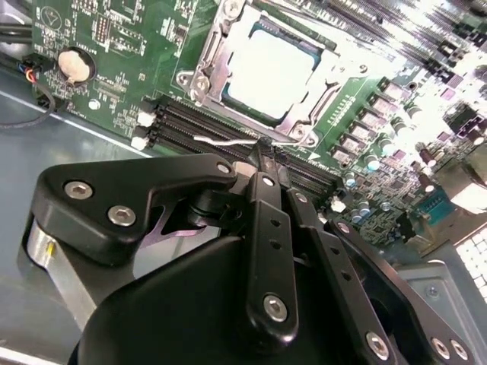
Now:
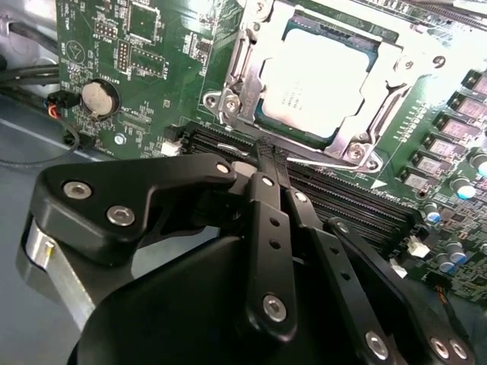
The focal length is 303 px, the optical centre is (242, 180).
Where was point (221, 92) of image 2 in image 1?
[193, 73]
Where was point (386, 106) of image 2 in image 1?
[324, 98]
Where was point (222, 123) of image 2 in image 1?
[193, 99]
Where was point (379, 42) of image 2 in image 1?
[322, 49]
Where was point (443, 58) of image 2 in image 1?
[366, 67]
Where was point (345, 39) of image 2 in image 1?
[297, 43]
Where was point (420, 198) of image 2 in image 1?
[343, 168]
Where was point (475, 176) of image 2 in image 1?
[381, 154]
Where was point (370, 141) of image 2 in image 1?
[310, 123]
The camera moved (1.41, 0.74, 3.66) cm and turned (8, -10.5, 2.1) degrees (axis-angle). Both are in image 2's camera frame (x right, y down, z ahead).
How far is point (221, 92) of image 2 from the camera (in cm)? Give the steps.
Match in image 1: (193, 73)
Lens distortion: small
Corrected for the turn = (193, 73) rotated by (-8, 10.5, -2.1) degrees = (247, 121)
Disparity in y = 121 - 92 = 29 px
Pixels from centre = 121 - 180 = -59 px
Depth = (focal length · move down - pixels from centre · move ahead) / disparity = (303 · 0.74 - (-59) · 3.66) / 29 = (224.22 - (-215.94)) / 29 = 440.16 / 29 = 15.2 cm
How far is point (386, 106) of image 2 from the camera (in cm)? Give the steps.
Match in image 1: (324, 98)
Lens distortion: small
Corrected for the turn = (324, 98) rotated by (-8, 10.5, -2.1) degrees = (382, 134)
Disparity in y = 134 - 106 = 28 px
Pixels from centre = 134 - 180 = -46 px
Depth = (focal length · move down - pixels from centre · move ahead) / disparity = (303 · 0.74 - (-46) · 3.66) / 28 = (224.22 - (-168.36)) / 28 = 392.58 / 28 = 14.0 cm
